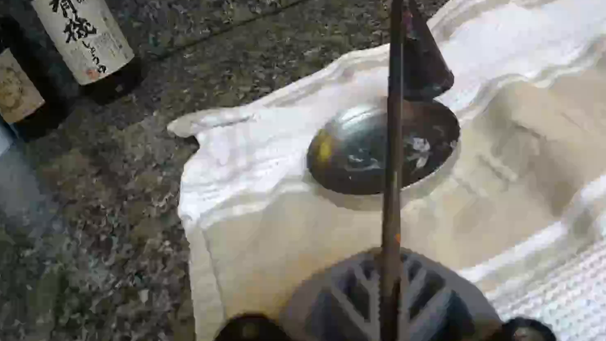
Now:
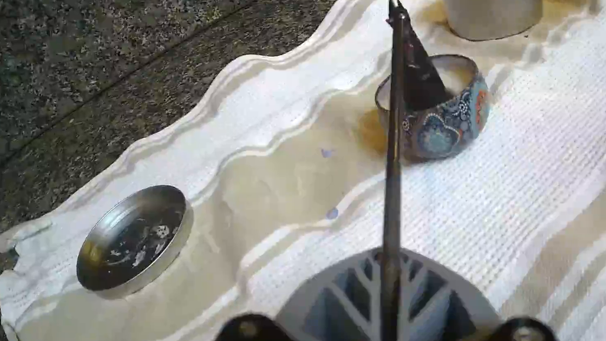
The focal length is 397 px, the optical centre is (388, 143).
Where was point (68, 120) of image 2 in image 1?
[243, 28]
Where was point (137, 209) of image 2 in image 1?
[382, 114]
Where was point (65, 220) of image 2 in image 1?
[271, 115]
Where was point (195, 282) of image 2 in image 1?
[491, 209]
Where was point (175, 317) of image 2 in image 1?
[472, 245]
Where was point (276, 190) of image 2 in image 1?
[579, 124]
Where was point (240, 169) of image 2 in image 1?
[519, 93]
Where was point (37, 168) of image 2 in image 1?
[211, 66]
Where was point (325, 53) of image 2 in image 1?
out of view
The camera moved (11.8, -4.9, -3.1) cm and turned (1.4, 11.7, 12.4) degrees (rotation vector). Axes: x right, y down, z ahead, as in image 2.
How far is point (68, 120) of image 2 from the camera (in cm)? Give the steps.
Same point in image 1: (243, 28)
Lens distortion: too large to triangulate
Estimated depth ≈ 47.6 cm
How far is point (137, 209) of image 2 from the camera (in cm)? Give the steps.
Same point in image 1: (382, 114)
Lens distortion: too large to triangulate
Estimated depth ≈ 26.2 cm
